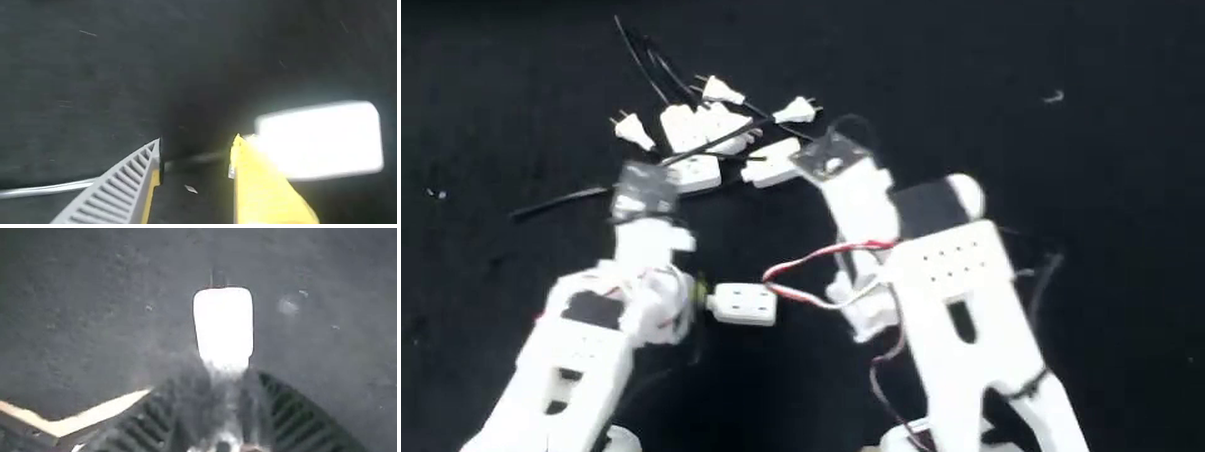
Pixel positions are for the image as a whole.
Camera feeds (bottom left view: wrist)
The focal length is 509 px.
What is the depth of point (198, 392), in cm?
12.4
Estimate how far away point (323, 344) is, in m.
0.21
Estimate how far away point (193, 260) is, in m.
0.20
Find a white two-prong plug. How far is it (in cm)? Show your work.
Position in the image: (222, 327)
Opposite edges: (222, 288), (225, 375)
Size in pixels = √((225 - 222)² + (375 - 288)²) = 87 px
Real size ≈ 2.2 cm
Depth = focal length · real size / size in pixels = 509 · 2.2 / 87 = 12.9 cm
